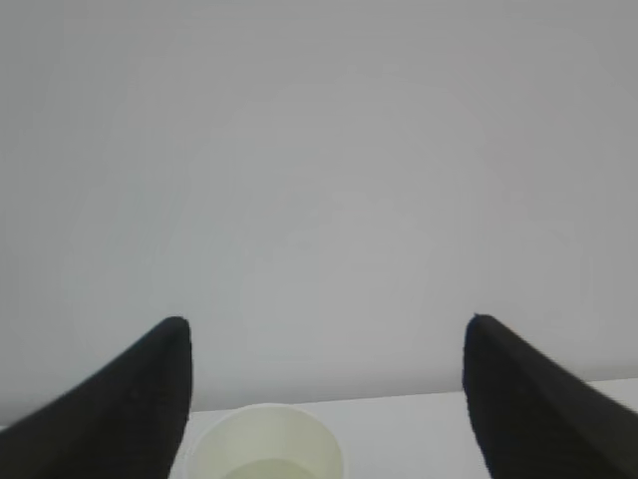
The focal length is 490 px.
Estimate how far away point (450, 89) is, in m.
0.37
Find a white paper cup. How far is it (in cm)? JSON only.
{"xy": [264, 441], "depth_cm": 29.1}
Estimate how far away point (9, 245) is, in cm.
37.2
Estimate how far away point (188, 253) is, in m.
0.40
